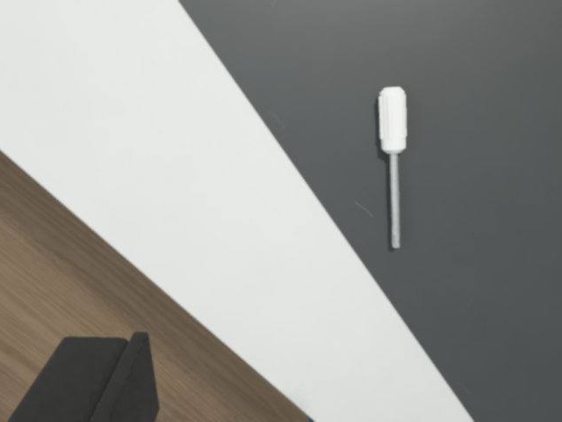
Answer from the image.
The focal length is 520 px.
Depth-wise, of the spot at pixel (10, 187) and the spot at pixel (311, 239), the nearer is the spot at pixel (311, 239).
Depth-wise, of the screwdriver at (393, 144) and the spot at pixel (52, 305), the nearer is the screwdriver at (393, 144).
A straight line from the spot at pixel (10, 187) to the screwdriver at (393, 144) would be 1075 mm long.
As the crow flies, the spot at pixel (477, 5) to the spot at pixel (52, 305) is 1197 mm.
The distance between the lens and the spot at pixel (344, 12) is 330 mm.
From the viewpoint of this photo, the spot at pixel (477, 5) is 328 mm away.
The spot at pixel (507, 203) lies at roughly 365 mm from the camera.
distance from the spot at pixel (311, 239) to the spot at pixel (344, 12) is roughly 154 mm
